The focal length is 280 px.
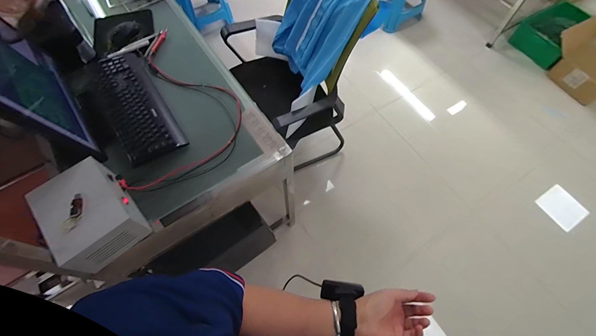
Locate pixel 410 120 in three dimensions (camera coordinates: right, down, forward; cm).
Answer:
(78.1, -32.7, 196.5)

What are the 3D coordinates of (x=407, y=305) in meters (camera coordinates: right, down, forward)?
(0.183, 0.230, 0.473)

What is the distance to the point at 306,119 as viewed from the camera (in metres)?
1.19

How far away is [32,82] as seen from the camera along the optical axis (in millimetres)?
865

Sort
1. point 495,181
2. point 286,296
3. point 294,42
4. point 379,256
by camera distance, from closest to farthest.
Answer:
1. point 286,296
2. point 294,42
3. point 495,181
4. point 379,256

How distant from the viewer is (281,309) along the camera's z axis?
16.13 inches

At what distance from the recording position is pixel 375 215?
1.88 m

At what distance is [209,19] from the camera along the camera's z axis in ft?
6.29

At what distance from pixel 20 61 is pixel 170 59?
39.5cm

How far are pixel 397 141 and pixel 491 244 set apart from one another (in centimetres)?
93.3

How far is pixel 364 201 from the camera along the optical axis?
1.89 m

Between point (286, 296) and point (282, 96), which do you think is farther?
point (282, 96)

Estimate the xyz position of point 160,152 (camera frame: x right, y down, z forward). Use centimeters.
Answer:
(-37.4, -4.3, 77.1)

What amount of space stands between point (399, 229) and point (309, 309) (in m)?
1.56

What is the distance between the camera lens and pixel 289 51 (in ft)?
4.00

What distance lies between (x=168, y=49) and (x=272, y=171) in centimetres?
55.1

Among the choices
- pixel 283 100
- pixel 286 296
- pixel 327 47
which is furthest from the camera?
pixel 283 100

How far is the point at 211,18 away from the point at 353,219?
5.446 ft

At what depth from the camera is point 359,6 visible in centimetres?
88.4

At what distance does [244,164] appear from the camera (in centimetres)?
79.0

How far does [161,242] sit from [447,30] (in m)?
2.29

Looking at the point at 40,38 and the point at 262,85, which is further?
the point at 262,85

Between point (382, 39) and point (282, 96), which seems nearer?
point (282, 96)
